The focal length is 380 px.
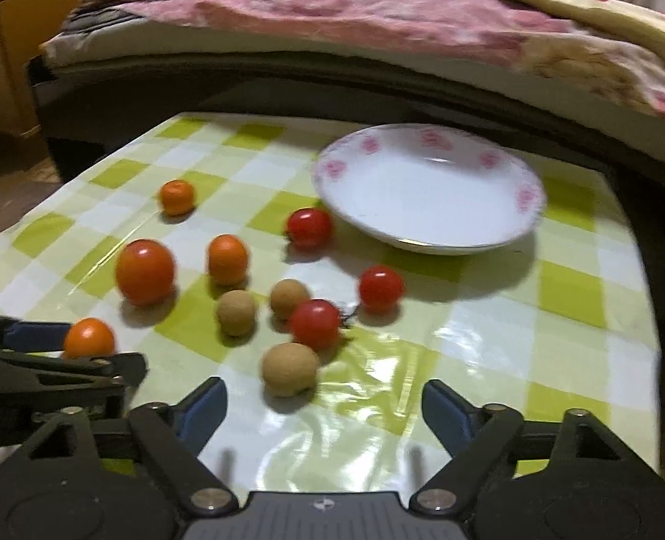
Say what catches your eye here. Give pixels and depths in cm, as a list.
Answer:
- brown longan (289, 368): 18.8 cm

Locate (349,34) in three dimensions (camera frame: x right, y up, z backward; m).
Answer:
(0.018, 0.235, -0.331)

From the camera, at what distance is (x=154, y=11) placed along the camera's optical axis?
0.445 meters

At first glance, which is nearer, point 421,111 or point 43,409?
point 43,409

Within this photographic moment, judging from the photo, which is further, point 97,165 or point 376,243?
point 97,165

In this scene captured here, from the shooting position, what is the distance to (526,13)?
0.946 ft

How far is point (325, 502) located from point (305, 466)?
5.02 inches

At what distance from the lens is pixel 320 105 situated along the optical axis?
1.384 ft

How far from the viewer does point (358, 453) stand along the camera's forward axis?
0.174 m

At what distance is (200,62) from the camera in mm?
464

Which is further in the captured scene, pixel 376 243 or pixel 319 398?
pixel 376 243

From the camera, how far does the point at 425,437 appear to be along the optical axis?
178 millimetres

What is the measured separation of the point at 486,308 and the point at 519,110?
22.6 centimetres

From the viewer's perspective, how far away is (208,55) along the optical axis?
45.7 cm

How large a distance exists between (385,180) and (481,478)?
30.0cm

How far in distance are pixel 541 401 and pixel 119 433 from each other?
20.6 cm

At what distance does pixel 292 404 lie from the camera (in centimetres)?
19.4

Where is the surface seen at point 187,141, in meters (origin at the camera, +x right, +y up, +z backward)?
(-0.175, 0.159, -0.427)
